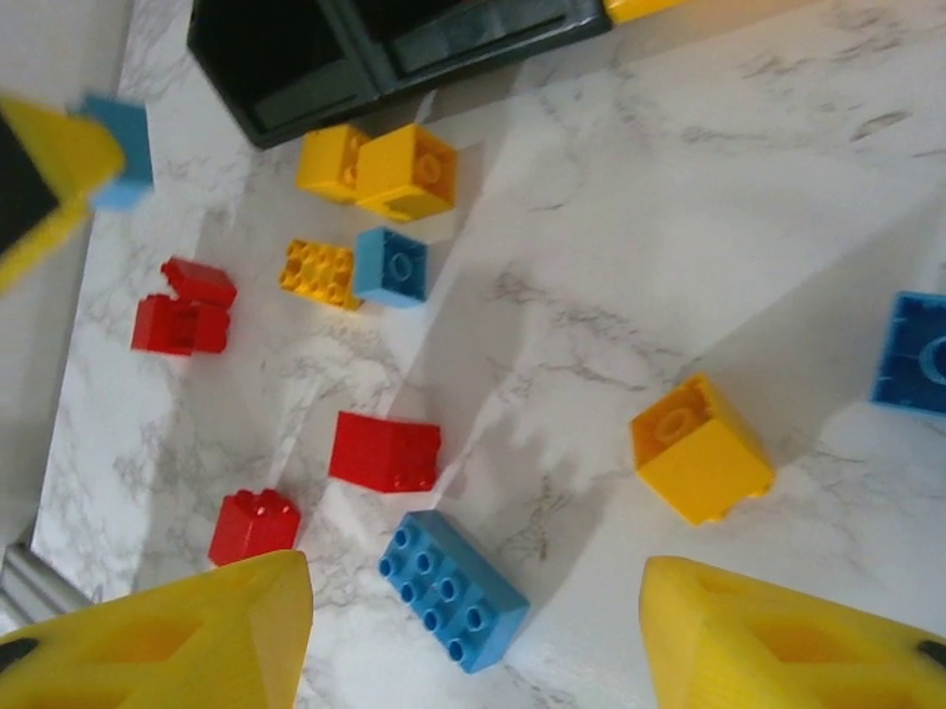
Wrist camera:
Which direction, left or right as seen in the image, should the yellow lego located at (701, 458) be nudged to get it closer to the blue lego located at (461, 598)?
left
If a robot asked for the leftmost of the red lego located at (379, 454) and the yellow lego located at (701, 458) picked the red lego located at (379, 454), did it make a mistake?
no
